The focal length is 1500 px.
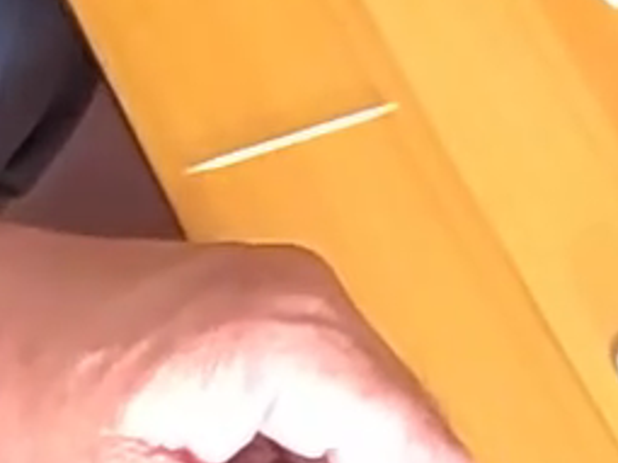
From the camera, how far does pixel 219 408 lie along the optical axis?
29.9 cm

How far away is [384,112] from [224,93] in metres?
0.045

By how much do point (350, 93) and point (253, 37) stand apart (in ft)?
0.105

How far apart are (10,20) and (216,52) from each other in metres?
0.152

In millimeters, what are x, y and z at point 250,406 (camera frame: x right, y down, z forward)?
(-12, 34, 300)

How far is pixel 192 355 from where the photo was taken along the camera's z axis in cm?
29.6

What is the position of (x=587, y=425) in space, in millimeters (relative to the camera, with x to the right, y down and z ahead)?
(71, 49, 387)

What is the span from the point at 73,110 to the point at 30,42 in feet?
0.098

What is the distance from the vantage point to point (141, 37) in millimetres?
420

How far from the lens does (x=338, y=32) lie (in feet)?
1.388

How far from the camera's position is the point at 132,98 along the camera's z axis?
0.417 metres

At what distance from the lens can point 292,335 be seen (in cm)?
29.8

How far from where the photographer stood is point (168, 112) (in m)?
0.415

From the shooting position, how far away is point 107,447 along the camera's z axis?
293mm

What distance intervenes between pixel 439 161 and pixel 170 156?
74mm

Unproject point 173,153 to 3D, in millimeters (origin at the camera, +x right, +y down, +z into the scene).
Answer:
(-37, -21, 412)

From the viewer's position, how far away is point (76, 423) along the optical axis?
0.293 meters
